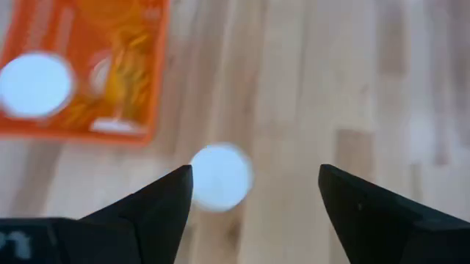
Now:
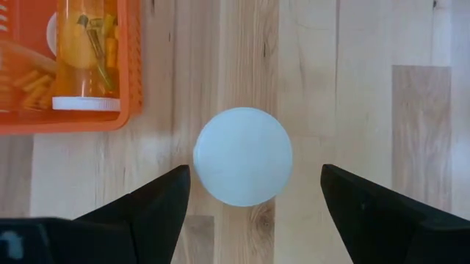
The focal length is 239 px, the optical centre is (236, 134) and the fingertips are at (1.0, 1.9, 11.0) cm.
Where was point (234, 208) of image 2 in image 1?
[210, 221]
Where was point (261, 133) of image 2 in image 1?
[231, 165]
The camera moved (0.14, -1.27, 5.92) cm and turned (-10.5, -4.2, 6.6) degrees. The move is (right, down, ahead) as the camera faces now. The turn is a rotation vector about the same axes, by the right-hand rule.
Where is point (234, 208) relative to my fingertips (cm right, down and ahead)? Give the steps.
In image 1: (210, 221)
Lens distortion: small
With the camera's turn undone = (210, 221) rotated by (10.5, 4.2, -6.6) degrees = (236, 175)
Parallax in y = 175 − 208 = -33 px
Pixels from centre = 175 − 134 = 41 px
Depth = (focal length × move down − pixels from centre × move ahead) ÷ parallax = (239 × (-1.27) − 41 × 5.92) ÷ (-33) = (-303.53 − 242.72) ÷ (-33) = -546.25 ÷ (-33) = 16.6 cm
Right of the camera = (x − centre x) × depth ÷ focal length = (234 − 236) × 16.6 ÷ 239 = -0.1 cm
Down from the camera = (y − centre y) × depth ÷ focal length = (208 − 134) × 16.6 ÷ 239 = 5.1 cm
Offset = (right, down, depth) − fingertips = (-0.1, 5.1, 16.6) − (1.0, 1.9, 11.0) = (-1.1, 3.2, 5.6) cm
Between the fingers? no
